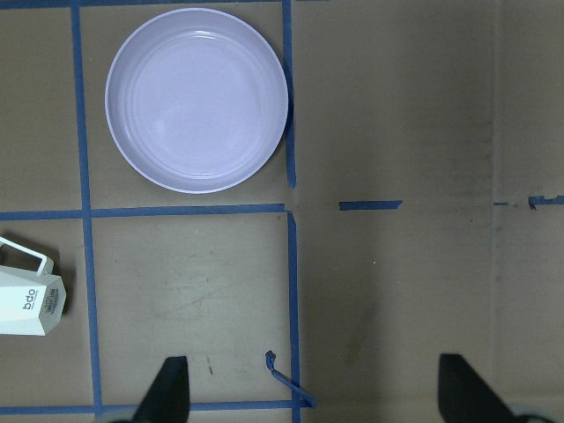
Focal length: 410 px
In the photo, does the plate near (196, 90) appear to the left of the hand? Yes
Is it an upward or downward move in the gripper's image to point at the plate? Up
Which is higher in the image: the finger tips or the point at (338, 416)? The finger tips
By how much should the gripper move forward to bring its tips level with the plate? About 324 mm
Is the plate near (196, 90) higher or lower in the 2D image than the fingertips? Higher
